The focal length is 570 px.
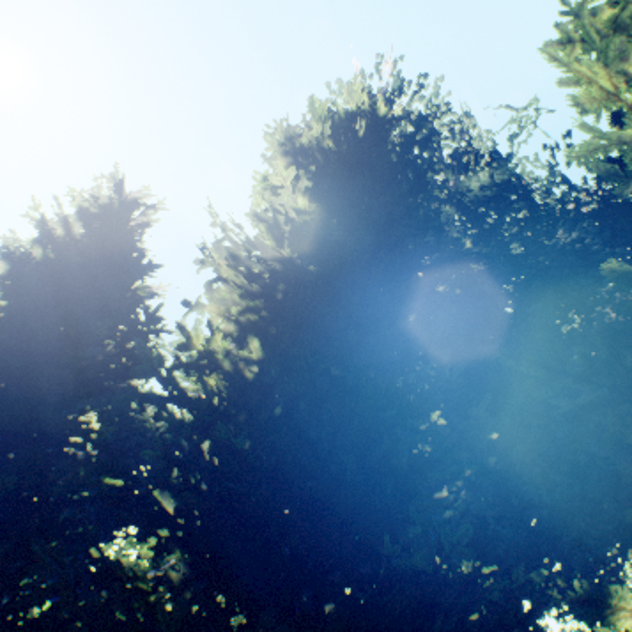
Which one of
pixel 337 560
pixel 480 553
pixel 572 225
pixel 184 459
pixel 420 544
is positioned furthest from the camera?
pixel 480 553

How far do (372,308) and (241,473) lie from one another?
4.17 metres

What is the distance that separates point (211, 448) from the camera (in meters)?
9.03

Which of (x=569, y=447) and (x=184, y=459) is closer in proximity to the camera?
(x=184, y=459)

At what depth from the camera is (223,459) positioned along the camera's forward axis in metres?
8.50

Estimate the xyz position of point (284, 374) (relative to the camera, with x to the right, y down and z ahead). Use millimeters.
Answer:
(-418, 781, 8086)

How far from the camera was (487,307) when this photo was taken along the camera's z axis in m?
21.2

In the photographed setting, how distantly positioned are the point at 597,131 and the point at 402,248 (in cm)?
618

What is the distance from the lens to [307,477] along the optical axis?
7.77 m

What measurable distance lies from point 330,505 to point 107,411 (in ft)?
89.9

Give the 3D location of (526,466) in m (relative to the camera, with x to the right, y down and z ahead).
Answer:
(6.88, 4.82, 18.49)

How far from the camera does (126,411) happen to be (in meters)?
33.3

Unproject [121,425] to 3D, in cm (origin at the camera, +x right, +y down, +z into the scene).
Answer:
(-1044, 578, 3242)

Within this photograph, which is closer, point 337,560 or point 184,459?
point 184,459

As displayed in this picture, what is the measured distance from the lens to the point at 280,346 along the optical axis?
878cm

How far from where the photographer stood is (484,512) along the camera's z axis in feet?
63.2

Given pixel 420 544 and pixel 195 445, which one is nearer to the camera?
pixel 195 445

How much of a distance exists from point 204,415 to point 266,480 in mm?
1722

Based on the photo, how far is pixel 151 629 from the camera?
6.83 metres

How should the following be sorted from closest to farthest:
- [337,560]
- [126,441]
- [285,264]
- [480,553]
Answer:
[337,560]
[285,264]
[480,553]
[126,441]

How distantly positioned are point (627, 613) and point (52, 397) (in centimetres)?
958

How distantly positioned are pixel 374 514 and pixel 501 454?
36.9ft

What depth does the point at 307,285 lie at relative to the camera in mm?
9923
